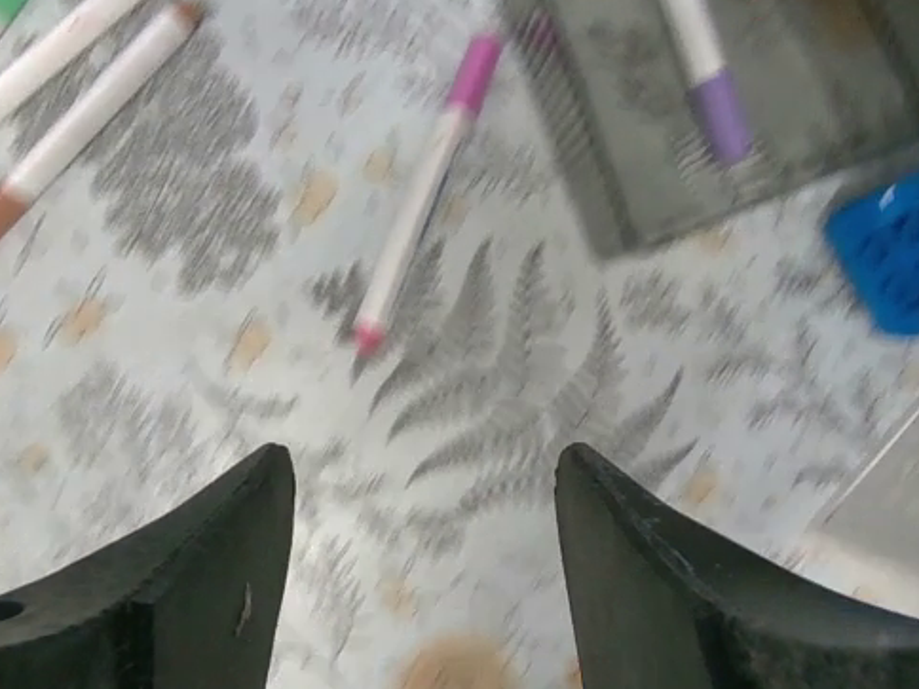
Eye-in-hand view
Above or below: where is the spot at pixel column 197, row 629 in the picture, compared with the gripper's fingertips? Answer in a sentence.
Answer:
In the picture, the spot at pixel column 197, row 629 is below the gripper's fingertips.
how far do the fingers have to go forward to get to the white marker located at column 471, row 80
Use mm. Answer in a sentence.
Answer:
Measured along the approach axis, the fingertips are short of the white marker located at column 471, row 80 by 190 millimeters.
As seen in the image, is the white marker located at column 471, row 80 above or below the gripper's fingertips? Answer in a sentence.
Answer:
In the image, the white marker located at column 471, row 80 is above the gripper's fingertips.
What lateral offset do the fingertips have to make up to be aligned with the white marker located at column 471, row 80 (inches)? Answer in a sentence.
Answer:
The lateral shift required before the jaws line up with the white marker located at column 471, row 80 is 0.7 inches to the right.
